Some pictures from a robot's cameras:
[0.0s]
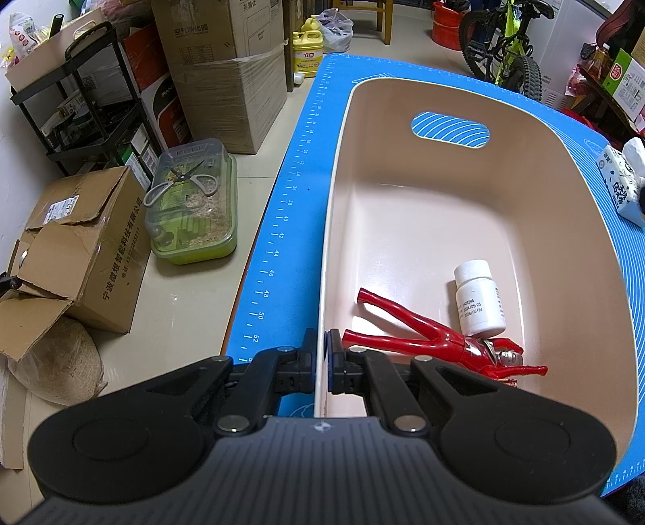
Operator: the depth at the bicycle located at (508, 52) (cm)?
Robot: 64.5 cm.
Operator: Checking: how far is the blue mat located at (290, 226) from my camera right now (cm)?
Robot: 28.1 cm.
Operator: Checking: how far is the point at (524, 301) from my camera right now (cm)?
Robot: 24.0 cm.
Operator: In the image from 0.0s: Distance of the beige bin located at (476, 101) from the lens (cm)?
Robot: 21.6 cm.
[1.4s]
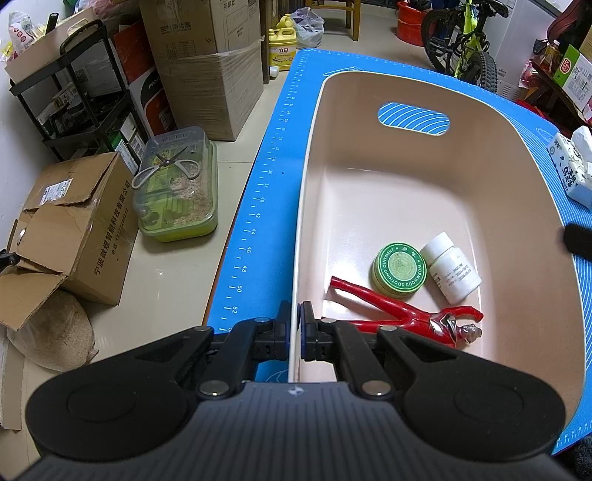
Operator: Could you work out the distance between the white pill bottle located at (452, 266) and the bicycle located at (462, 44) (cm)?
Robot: 99.3 cm.
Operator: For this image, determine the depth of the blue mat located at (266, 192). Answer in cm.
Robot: 29.0 cm.
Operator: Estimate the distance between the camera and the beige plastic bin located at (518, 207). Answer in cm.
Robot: 19.7 cm.
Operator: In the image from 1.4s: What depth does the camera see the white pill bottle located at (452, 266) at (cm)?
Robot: 21.1 cm.
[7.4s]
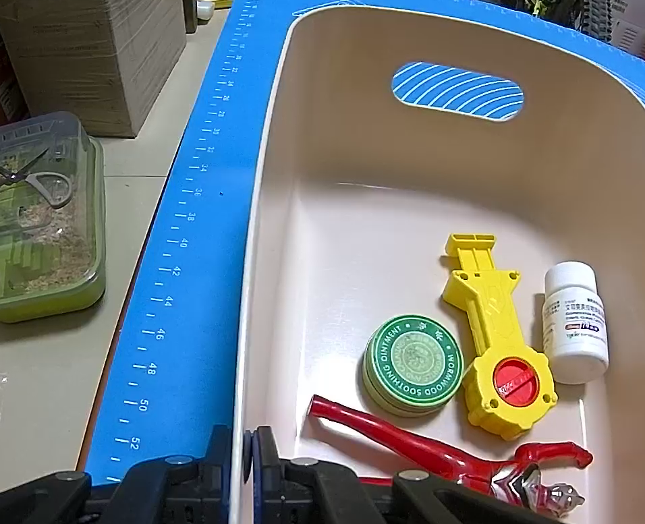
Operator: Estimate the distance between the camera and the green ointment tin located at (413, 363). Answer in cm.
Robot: 23.0 cm.
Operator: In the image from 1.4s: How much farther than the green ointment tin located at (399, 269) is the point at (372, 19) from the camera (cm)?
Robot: 156.0 cm.
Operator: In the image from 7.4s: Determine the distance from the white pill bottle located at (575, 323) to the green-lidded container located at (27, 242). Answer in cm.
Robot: 68.8 cm.
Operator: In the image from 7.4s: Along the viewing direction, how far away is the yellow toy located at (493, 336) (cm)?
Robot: 24.0 cm.
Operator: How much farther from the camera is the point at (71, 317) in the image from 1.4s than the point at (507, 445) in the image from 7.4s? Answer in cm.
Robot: 31.7 cm.
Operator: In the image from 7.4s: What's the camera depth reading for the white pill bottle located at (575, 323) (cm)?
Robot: 24.0 cm.
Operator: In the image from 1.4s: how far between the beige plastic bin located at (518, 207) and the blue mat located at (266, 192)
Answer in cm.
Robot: 25.9 cm.
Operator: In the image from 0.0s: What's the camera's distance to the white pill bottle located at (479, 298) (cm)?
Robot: 21.3 cm.
